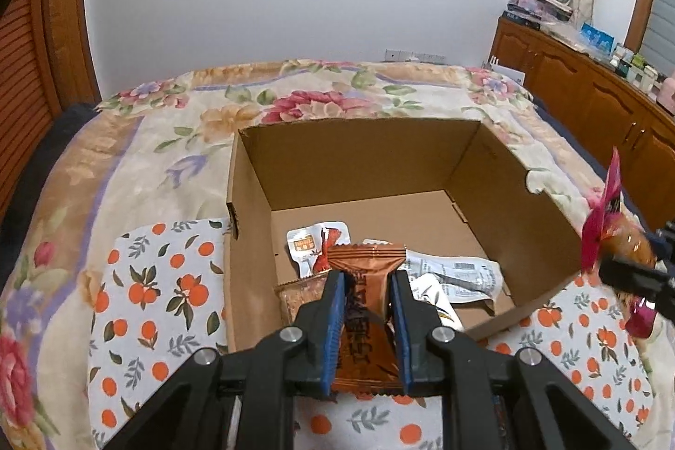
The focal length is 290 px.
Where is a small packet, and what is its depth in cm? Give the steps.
Position in the image: (308, 242)
Endpoints: (291, 255), (350, 240)
Span in pixels = sqrt((350 - 291)**2 + (255 - 240)**2) = 61 px
True span ~ 6.8 cm
Depth = focal length * true span / span in pixels = 290 * 6.8 / 61 = 32.3 cm
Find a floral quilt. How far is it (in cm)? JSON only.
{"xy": [151, 160], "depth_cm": 41.6}
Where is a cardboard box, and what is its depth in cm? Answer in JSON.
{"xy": [432, 186], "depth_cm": 41.4}
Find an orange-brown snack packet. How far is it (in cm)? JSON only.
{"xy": [368, 362], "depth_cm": 10.4}
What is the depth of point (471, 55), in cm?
167.9
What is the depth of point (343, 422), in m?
0.199
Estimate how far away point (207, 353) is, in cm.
6.5
